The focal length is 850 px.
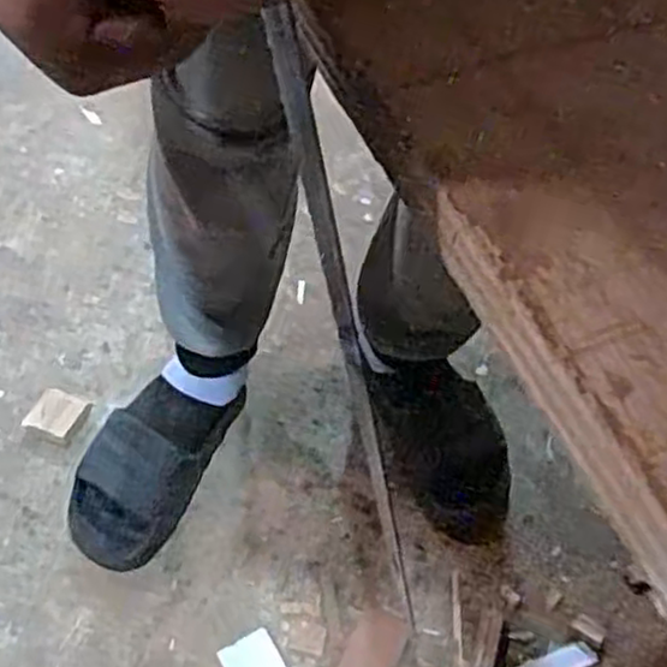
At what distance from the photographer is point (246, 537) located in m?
0.876

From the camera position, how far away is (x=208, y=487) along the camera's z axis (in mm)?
904

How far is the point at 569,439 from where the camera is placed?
0.163m

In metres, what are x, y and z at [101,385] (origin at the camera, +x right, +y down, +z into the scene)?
(-0.267, 0.059, 0.954)

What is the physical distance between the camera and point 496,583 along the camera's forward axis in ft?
2.895

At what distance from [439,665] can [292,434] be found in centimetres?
28.0

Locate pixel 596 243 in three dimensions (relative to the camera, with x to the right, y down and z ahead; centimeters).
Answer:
(5.3, -1.8, 17.8)

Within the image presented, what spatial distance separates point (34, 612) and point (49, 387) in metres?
0.246

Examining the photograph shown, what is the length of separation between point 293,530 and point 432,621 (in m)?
0.165

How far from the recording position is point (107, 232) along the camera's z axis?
1098 millimetres

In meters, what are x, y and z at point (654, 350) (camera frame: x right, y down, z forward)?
(0.058, 0.003, 0.161)

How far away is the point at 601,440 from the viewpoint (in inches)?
6.04

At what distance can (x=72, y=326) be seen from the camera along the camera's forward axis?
100.8cm

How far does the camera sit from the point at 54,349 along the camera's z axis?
984 mm

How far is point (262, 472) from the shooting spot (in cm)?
92.0

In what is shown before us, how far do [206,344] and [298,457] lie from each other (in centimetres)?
19.4

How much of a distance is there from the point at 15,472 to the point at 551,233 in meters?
0.824

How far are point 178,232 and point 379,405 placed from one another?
34.6cm
